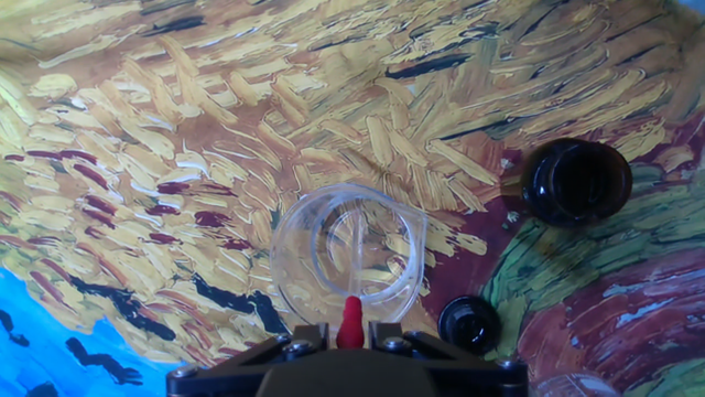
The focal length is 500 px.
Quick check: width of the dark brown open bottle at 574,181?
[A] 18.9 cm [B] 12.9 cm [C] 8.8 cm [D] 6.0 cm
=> [D]
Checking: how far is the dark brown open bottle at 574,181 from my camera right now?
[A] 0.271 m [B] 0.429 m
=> [A]
